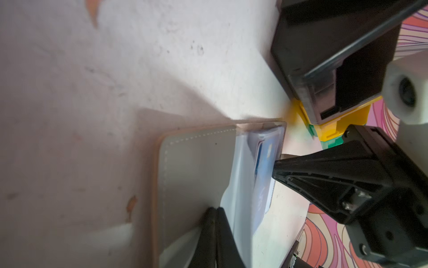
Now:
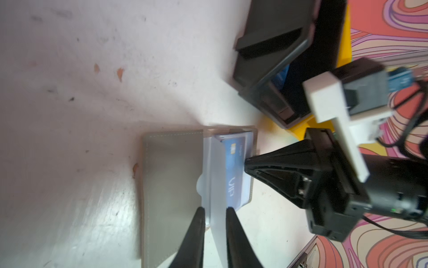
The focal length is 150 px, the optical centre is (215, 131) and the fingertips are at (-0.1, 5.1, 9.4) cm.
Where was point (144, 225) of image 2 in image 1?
out of view
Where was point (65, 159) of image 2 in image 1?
out of view
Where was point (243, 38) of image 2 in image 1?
out of view
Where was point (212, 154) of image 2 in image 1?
[242, 159]
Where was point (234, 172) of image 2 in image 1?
[265, 180]
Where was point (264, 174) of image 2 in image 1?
[298, 182]
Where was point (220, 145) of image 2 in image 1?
[255, 146]
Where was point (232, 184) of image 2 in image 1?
[261, 196]
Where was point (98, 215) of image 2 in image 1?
out of view
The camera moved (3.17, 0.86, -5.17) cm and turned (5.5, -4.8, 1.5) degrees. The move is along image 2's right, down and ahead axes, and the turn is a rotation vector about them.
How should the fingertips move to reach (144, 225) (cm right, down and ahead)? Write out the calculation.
Match in image 1: out of view, so can't triangulate
Estimated depth ≈ 12.0 cm
Right of the camera ≈ -5.7 cm
Down from the camera ≈ 7.1 cm
Offset = (right, down, depth) - fingertips = (-5.7, 7.1, 12.0) - (-0.1, 5.1, 9.4) = (-5.6, 2.0, 2.6) cm
Is that point where the fingertips would close? no
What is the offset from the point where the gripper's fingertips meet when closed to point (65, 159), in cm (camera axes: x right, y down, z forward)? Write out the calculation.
Match in image 1: out of view, so can't triangulate
Estimated depth ≈ 8.5 cm
Right of the camera = (x - centre x) · depth / focal length = (65 - 215) · 8.5 / 150 = -8.5 cm
Down from the camera = (y - centre y) · depth / focal length = (159 - 131) · 8.5 / 150 = 1.6 cm
Offset = (right, down, depth) - fingertips = (-8.5, 1.6, 8.5) - (-0.1, 5.1, 9.4) = (-8.4, -3.5, -0.9) cm
Is that point where the fingertips would close? no
